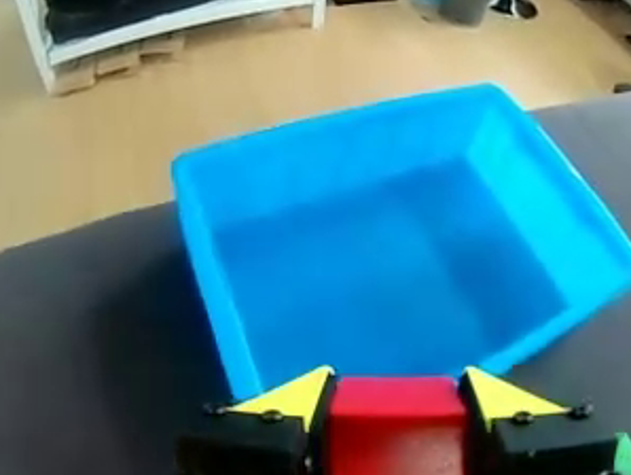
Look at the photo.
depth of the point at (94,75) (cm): 140.5
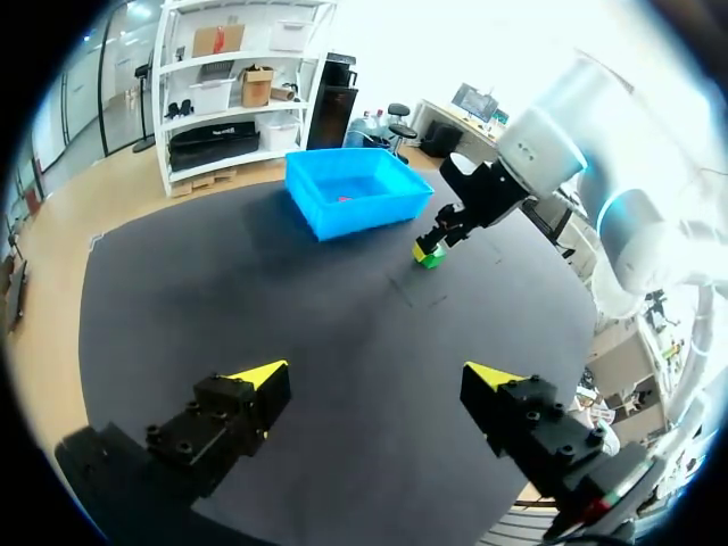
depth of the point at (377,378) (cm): 25.2
